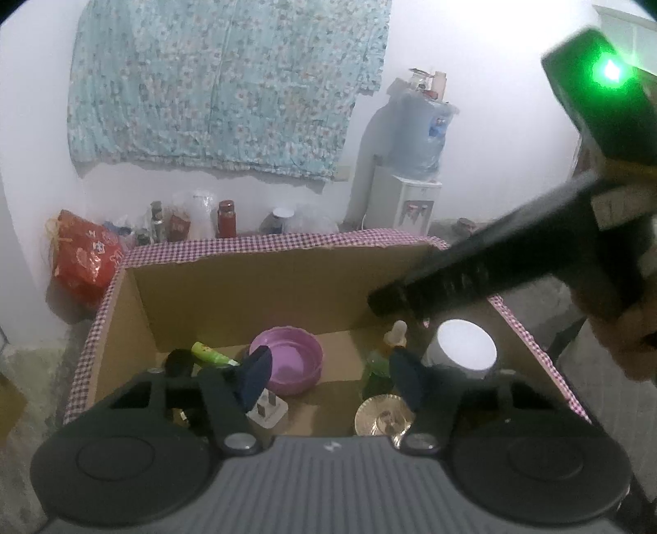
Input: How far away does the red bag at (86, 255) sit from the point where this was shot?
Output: 707 millimetres
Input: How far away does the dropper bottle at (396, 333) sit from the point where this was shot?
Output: 235 millimetres
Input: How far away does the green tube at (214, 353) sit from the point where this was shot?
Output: 281 millimetres
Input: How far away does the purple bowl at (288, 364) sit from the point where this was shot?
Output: 299 millimetres
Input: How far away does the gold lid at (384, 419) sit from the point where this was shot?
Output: 222 millimetres
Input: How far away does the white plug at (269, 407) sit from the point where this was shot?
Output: 211 millimetres
